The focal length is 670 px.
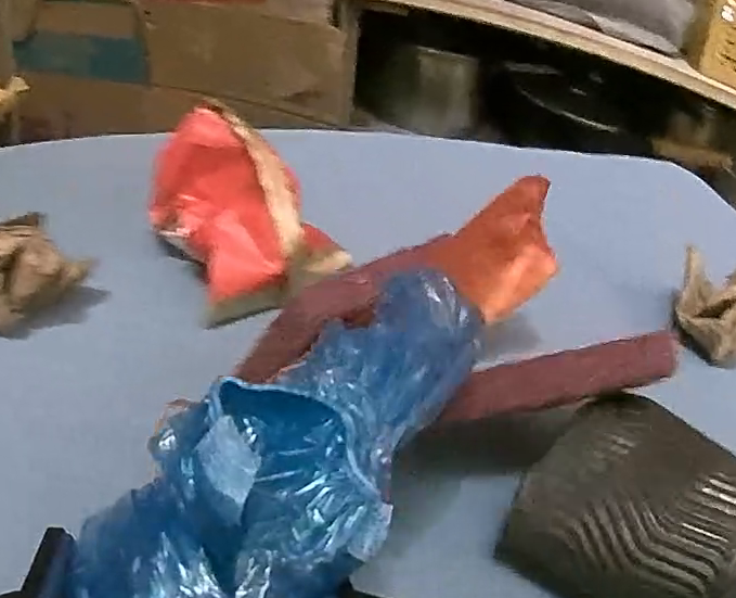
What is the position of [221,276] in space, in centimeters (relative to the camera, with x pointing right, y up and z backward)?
(-5.6, 0.9, -25.6)

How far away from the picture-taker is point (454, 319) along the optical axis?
0.177m

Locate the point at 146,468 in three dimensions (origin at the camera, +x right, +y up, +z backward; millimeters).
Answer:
(-68, -52, -195)

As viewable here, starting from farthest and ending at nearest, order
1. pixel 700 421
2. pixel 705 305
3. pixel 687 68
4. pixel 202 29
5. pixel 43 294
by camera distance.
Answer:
pixel 687 68 > pixel 202 29 > pixel 705 305 > pixel 700 421 > pixel 43 294

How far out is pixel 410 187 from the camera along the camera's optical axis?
389mm

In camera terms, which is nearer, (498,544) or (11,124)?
(498,544)

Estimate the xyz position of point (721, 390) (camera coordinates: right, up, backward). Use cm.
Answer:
(17.9, -3.7, -29.9)

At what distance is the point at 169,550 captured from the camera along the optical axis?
0.094m

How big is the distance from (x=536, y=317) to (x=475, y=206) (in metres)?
0.100

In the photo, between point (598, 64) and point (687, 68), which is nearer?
point (687, 68)

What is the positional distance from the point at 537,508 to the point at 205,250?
0.162 metres

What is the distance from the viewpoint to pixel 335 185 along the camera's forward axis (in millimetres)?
372

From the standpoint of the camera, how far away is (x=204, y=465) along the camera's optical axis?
0.333ft

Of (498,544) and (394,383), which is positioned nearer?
(394,383)

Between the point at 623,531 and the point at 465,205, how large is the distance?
0.793 ft

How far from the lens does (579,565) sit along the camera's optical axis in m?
0.176

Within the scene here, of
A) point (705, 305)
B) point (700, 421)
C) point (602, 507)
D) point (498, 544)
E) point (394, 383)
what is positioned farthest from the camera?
point (705, 305)

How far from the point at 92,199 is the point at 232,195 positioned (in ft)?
0.321

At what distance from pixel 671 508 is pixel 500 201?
0.125 meters

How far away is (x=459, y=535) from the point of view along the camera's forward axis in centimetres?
20.1

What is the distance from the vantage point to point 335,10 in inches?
28.26

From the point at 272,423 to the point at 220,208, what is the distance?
0.172 meters

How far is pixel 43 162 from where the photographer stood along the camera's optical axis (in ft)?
1.115
